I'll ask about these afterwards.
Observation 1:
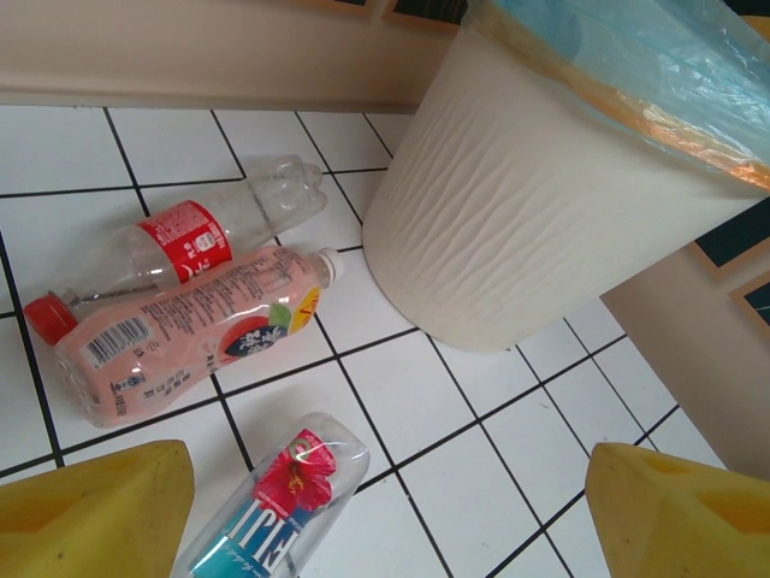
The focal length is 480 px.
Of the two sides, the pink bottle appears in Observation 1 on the left.
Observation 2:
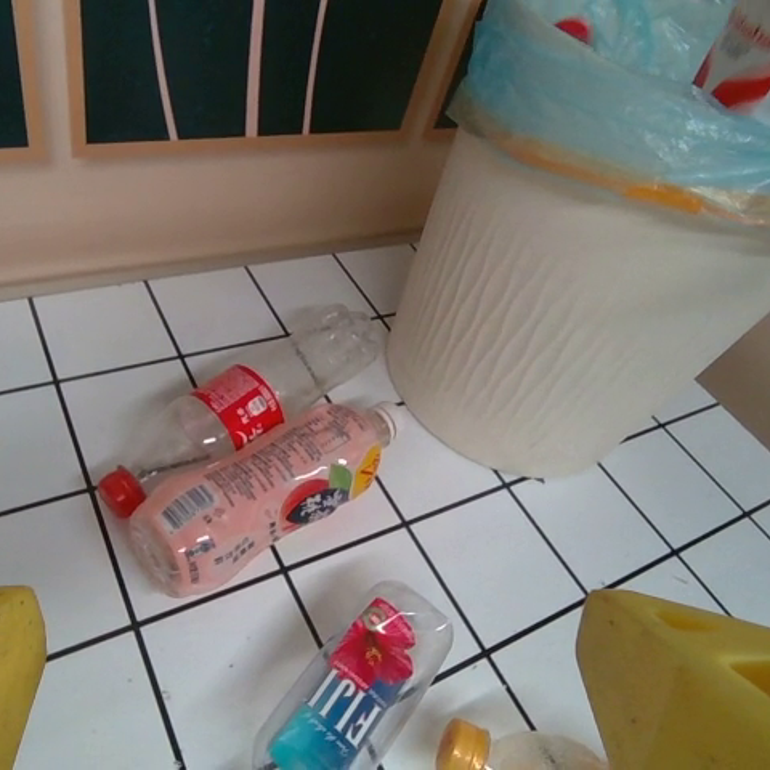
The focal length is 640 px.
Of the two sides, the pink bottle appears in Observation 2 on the left.
